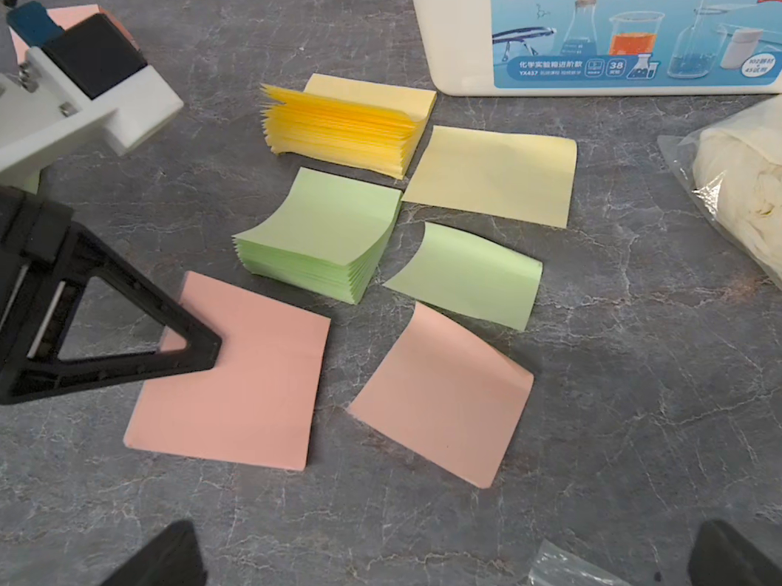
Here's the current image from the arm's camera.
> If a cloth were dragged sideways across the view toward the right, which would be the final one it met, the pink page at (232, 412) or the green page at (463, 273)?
the green page
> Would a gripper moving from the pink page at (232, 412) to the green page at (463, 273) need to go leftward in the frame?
no
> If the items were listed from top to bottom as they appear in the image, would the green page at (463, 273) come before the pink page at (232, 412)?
yes
